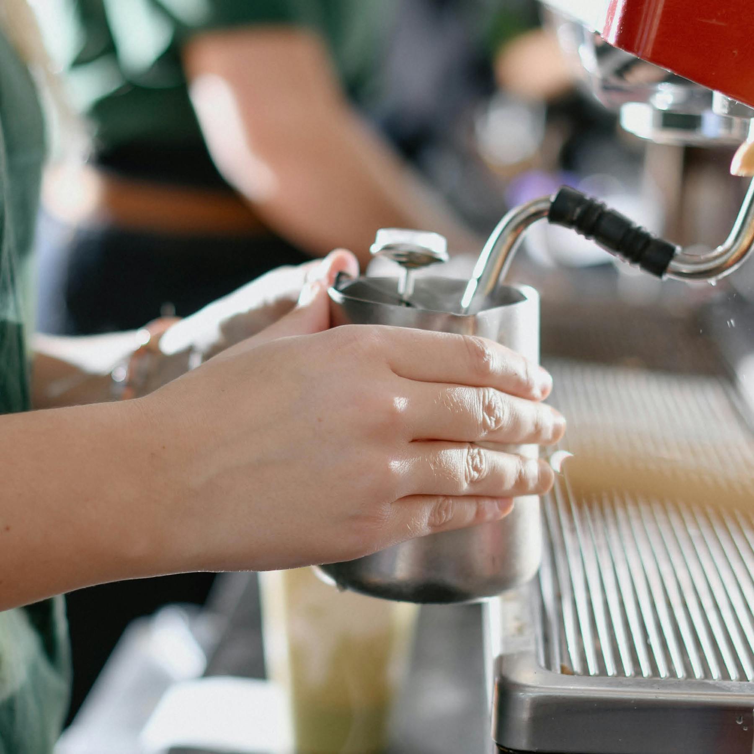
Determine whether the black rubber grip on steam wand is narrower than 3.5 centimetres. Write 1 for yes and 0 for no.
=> 1
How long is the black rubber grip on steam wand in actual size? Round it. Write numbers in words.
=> Five centimetres
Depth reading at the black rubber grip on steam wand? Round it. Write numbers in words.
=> Fifty-three centimetres
